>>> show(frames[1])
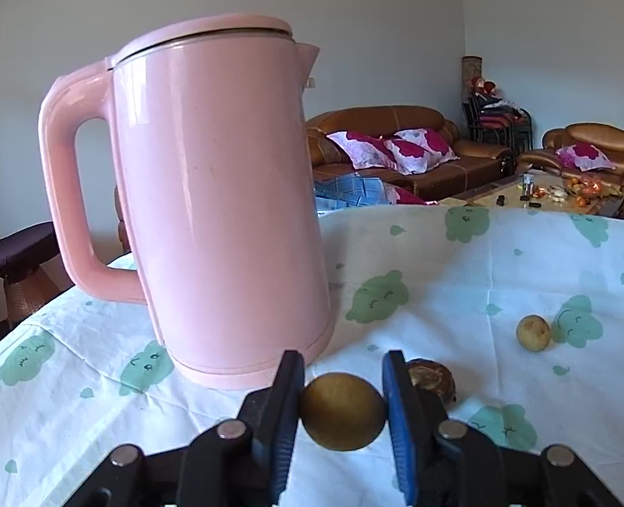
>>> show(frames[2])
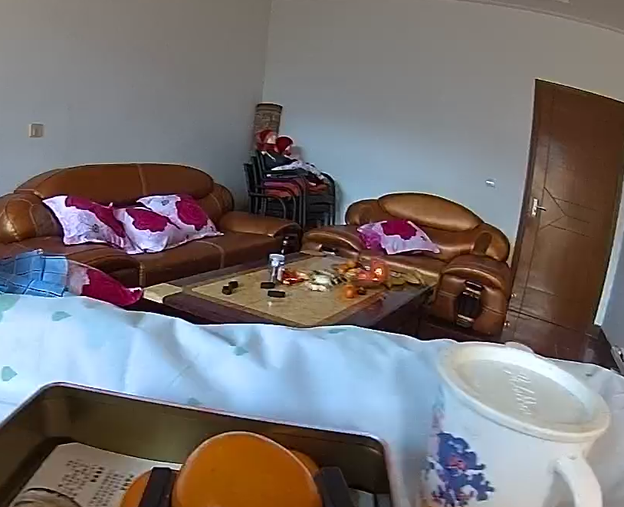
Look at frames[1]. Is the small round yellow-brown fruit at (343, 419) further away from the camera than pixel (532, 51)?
Nope.
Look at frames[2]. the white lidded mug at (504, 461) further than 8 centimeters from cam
Yep.
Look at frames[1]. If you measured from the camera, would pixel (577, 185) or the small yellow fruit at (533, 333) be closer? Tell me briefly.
The small yellow fruit at (533, 333) is the nearer one.
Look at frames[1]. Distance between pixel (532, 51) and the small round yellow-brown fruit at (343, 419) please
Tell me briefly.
Best guess: 471.2 centimeters.
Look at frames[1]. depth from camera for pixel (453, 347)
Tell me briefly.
That's 24.3 centimeters.
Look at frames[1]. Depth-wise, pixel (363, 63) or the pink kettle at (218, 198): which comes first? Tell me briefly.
the pink kettle at (218, 198)
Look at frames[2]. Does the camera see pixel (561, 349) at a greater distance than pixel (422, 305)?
Yep.
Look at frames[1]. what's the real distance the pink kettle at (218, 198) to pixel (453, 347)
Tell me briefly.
About 19.1 centimeters, straight-line.
